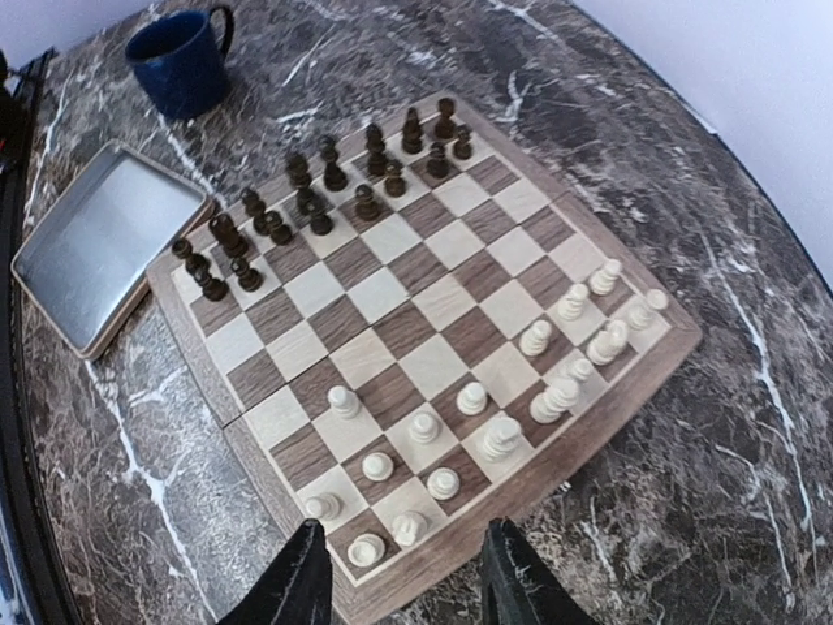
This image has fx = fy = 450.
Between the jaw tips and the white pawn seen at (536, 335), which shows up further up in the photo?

the white pawn seen at (536, 335)

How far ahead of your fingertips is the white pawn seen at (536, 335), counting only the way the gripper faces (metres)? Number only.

0.149

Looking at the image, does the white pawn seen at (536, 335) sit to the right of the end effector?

yes

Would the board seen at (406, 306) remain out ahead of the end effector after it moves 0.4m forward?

no

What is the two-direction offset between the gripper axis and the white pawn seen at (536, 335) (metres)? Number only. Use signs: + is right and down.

[0.072, 0.027]

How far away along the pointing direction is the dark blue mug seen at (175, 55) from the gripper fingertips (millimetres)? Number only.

315

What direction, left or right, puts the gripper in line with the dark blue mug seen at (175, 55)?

left

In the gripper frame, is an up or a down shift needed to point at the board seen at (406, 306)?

down

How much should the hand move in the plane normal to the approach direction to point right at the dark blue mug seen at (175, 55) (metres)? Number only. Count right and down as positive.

[-0.203, -0.157]

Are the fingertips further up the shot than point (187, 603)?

yes

